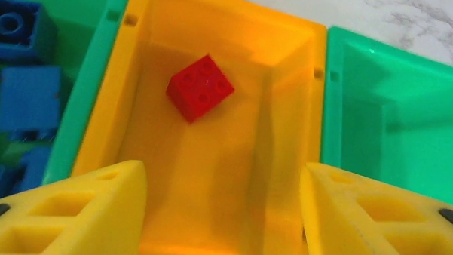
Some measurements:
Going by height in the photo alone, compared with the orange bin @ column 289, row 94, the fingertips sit lower.
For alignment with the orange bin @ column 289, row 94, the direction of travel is right.
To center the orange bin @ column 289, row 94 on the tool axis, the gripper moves 4.3 cm right and 3.0 cm down.
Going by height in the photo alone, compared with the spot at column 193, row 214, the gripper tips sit higher.
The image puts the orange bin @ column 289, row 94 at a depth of 19.8 cm.
